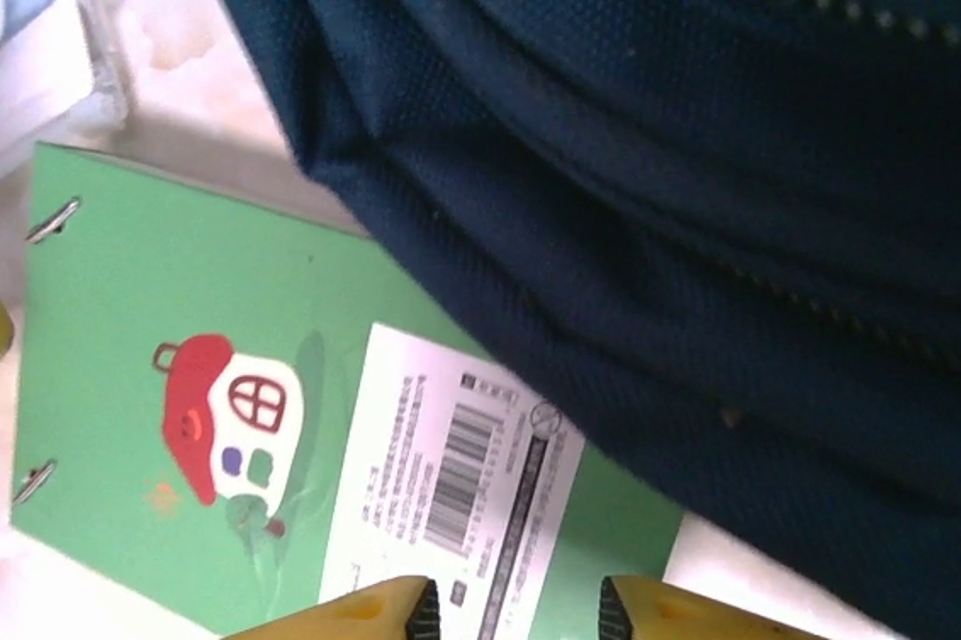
If the flat green notebook @ (143, 282) is dragged toward the white sticker @ (449, 520), which side of the flat green notebook @ (143, 282) leads, left or right?
Answer: right
Scanning the image column by column from right to left, which do you reach first, the flat green notebook @ (143, 282) or the white sticker @ (449, 520)?
Answer: the white sticker
To drag a selection box from the center of the white sticker @ (449, 520) to the center of the flat green notebook @ (143, 282) in top-origin pixel coordinates, would the y displacement be positive or negative?
Answer: negative
